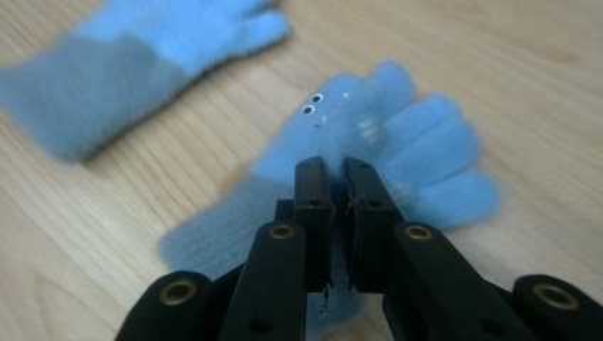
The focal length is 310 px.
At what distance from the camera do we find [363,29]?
15.3cm

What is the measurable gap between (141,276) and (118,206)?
30 mm

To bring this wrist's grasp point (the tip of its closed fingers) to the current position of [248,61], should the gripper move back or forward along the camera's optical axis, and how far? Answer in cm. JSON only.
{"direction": "forward", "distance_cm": 3.6}

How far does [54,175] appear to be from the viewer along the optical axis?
131mm

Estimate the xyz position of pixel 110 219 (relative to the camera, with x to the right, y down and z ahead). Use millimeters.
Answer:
(-77, 20, 124)

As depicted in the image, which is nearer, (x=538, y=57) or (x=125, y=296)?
(x=125, y=296)

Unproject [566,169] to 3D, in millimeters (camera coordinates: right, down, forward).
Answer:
(108, 0, 125)

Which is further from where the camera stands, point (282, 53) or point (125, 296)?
point (282, 53)

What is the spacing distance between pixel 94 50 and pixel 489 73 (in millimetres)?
180

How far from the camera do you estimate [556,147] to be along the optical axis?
0.13 meters

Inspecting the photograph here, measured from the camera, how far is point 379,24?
0.15m

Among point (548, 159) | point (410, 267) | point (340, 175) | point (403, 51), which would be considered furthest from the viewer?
point (403, 51)

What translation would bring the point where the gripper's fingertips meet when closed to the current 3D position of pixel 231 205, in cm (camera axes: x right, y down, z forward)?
(-3.2, 0.5, -1.2)

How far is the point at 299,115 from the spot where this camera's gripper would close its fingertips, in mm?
30

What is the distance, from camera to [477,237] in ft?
0.36

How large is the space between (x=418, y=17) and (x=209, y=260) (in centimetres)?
14.9

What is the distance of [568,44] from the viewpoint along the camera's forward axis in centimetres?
14.6

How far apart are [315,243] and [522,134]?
0.368 ft

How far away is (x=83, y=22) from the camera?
0.16m

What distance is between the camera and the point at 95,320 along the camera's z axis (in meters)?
0.11

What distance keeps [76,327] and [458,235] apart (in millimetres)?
137

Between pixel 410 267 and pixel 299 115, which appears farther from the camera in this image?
pixel 299 115

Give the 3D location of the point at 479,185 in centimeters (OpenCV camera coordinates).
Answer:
(5.8, 0.5, 10.1)

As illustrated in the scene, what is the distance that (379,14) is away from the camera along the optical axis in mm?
156

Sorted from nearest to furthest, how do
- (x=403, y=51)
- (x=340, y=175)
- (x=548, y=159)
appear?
(x=340, y=175), (x=548, y=159), (x=403, y=51)

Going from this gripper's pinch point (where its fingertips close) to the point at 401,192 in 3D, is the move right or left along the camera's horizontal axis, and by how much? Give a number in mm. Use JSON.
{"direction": "right", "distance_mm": 24}

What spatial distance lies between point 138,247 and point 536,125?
0.17 metres
